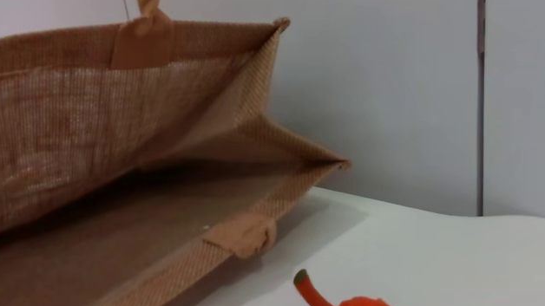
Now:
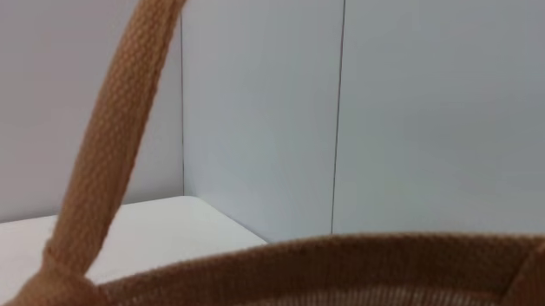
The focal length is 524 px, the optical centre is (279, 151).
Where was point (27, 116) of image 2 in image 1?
out of view
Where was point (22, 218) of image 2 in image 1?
out of view
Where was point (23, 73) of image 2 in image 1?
out of view
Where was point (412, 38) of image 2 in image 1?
out of view
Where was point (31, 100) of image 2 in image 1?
out of view
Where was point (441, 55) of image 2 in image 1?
out of view
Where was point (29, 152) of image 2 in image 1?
out of view
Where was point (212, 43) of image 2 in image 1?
out of view
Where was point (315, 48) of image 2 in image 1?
out of view
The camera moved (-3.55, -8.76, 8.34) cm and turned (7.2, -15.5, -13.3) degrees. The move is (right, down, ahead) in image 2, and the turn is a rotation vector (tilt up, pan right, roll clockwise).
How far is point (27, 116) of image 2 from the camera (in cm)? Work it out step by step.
Same point in image 1: out of view, so can't triangulate
Estimated depth ≈ 70.9 cm
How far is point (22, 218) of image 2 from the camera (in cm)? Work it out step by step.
Same point in image 1: out of view, so can't triangulate
Estimated depth ≈ 73.9 cm
